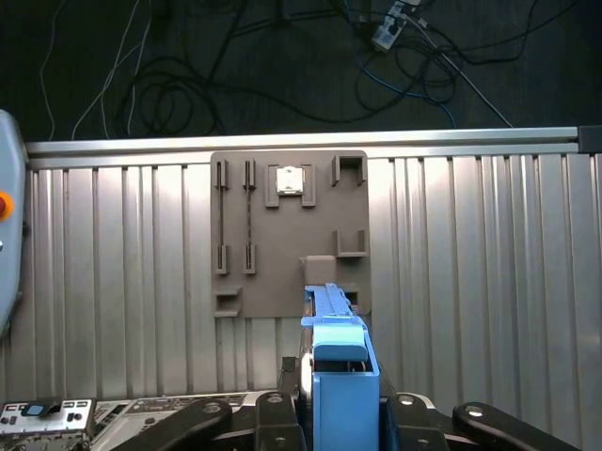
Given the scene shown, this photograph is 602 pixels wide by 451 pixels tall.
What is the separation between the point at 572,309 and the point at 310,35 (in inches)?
45.88

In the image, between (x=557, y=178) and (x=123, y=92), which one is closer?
(x=557, y=178)

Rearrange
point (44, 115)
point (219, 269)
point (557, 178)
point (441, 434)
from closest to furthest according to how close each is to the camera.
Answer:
point (441, 434) < point (219, 269) < point (557, 178) < point (44, 115)

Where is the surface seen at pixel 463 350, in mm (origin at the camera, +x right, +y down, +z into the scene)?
(213, 159, 486)

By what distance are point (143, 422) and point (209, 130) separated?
1053 mm

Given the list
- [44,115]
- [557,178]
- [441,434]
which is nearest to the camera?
[441,434]

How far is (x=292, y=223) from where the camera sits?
482 millimetres

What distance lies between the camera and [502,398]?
19.07 inches

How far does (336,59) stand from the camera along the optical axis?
4.225ft

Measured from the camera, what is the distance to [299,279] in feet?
1.58

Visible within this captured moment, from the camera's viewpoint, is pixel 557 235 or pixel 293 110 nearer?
pixel 557 235

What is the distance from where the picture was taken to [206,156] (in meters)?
0.49

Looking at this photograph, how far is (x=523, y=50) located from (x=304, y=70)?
29.98 inches

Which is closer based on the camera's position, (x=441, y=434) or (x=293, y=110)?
(x=441, y=434)

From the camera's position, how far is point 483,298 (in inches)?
19.22

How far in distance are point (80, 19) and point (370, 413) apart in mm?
1630

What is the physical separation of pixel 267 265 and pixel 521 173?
360mm

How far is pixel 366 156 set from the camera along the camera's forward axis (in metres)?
0.47

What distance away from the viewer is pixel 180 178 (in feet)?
1.61

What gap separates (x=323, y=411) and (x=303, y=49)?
1359 mm

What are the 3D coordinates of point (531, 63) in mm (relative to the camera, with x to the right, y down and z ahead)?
(799, -576, 1273)

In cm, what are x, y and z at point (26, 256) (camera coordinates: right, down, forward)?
(-36.0, 3.6, 48.4)

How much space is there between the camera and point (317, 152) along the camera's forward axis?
483 mm
